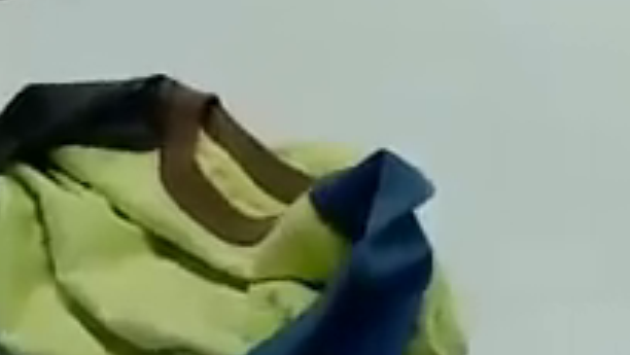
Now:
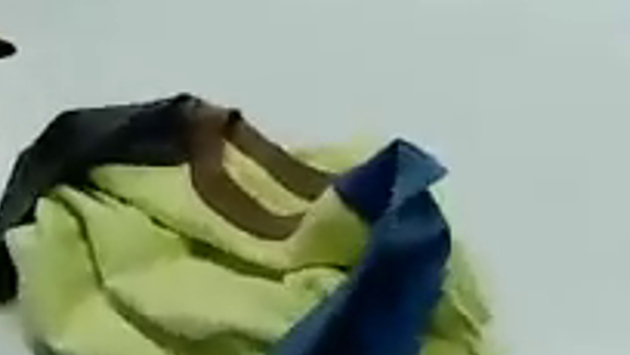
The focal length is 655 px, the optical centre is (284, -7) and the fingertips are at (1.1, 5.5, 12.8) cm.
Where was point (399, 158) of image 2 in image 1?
[384, 172]
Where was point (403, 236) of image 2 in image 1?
[381, 261]
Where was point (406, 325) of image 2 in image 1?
out of view
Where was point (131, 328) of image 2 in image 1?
[81, 328]
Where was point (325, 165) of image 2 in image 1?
[303, 164]
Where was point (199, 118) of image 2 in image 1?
[174, 101]
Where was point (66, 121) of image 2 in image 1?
[31, 95]
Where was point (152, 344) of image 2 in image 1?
[102, 348]
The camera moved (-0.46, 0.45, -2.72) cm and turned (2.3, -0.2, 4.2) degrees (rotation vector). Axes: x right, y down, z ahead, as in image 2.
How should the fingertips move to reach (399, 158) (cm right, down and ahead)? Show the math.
Match in image 1: (384, 172)
Lens distortion: small
With the camera's turn undone = (384, 172) rotated by (-2.3, 0.2, -4.2) degrees = (401, 193)
Parallax in y = 193 - 158 = 35 px
Pixels from centre = 193 - (-7) = 200 px
Depth = (focal length × move down - pixels from centre × move ahead) / parallax = (655 × 0.45 - 200 × (-2.72)) / 35 = (294.75 - (-544)) / 35 = 838.75 / 35 = 24.0 cm
Right of the camera ≈ 4.4 cm
Down from the camera ≈ 6.3 cm
From the fingertips = (right, down, depth) - fingertips = (4.4, 6.3, 24.0) - (1.1, 5.5, 12.8) = (3.3, 0.8, 11.2) cm
Between the fingers? no
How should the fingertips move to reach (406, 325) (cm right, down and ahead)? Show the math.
Match in image 1: out of view, so can't triangulate
Estimated depth ≈ 19.2 cm
Right of the camera ≈ 4.0 cm
Down from the camera ≈ 10.9 cm
From the fingertips = (right, down, depth) - fingertips = (4.0, 10.9, 19.2) - (1.1, 5.5, 12.8) = (2.9, 5.4, 6.4) cm
Between the fingers? no
